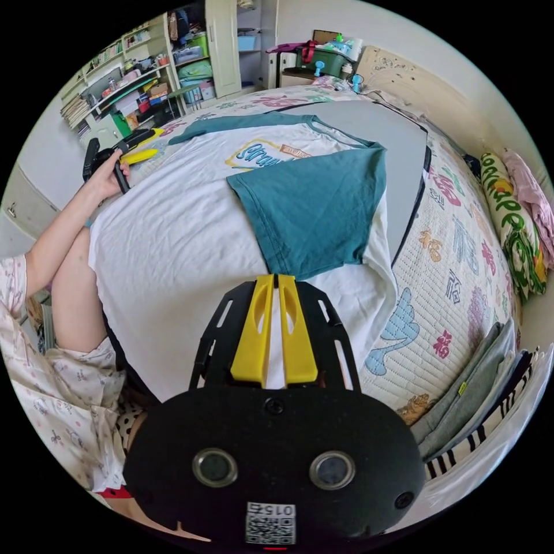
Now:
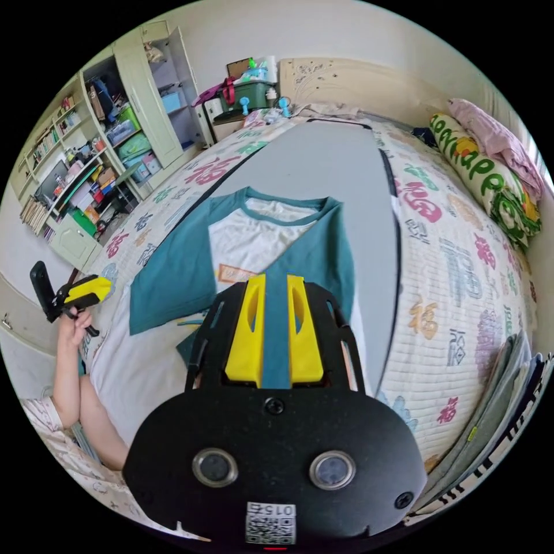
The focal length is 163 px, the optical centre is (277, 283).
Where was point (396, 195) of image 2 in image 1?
[428, 172]
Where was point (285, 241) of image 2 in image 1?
[339, 149]
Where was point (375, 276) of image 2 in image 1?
[400, 194]
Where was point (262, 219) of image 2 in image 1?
[323, 133]
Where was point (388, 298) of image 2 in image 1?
[407, 210]
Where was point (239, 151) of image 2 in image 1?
[306, 97]
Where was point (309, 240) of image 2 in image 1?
[356, 154]
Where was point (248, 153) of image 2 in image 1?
[314, 101]
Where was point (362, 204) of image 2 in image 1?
[400, 160]
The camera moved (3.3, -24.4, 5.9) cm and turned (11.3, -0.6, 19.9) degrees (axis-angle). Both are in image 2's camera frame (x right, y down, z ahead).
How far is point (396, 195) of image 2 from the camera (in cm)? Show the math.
In image 1: (428, 172)
Lens distortion: too large to triangulate
Estimated depth ~ 41.8 cm
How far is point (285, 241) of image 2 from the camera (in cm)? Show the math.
In image 1: (339, 149)
Lens distortion: too large to triangulate
Estimated depth ~ 36.0 cm
